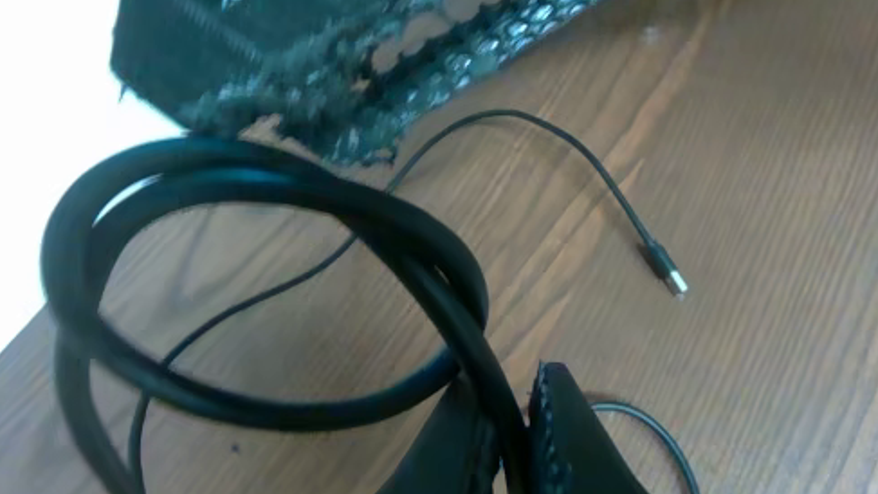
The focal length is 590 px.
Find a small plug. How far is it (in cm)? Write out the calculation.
Location: (660, 262)
Endpoints: (647, 244), (684, 293)
Size in the image = √((684 - 647)² + (293 - 244)²) = 61 px
Physical size ≈ 3.7 cm
Depth = focal length · physical size / size in the image = 590 · 3.7 / 61 = 35.8 cm
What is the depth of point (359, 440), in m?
0.34
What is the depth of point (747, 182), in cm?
37.6
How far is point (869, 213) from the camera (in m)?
0.35
